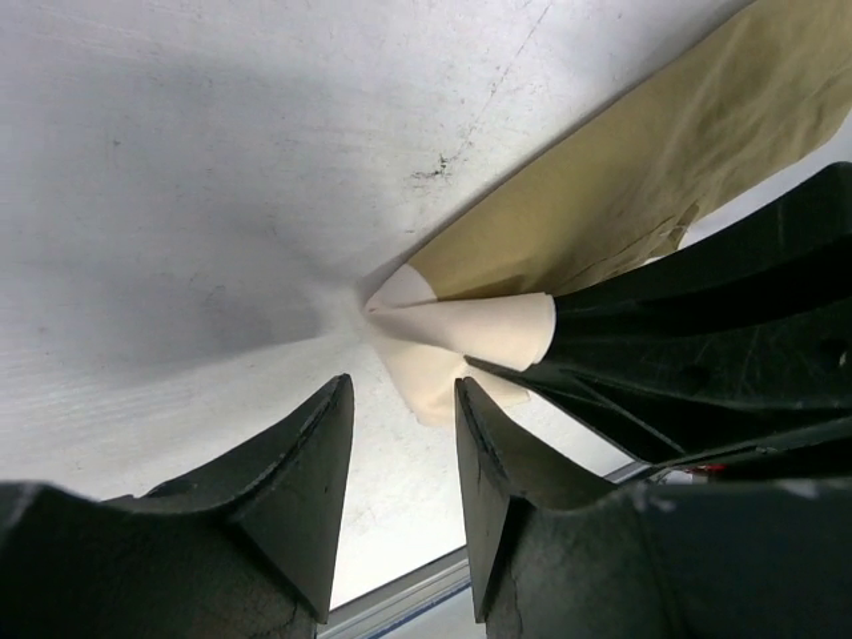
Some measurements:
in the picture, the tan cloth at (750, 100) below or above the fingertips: Above.
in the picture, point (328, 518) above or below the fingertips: Below.
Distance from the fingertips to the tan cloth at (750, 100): 7 inches.
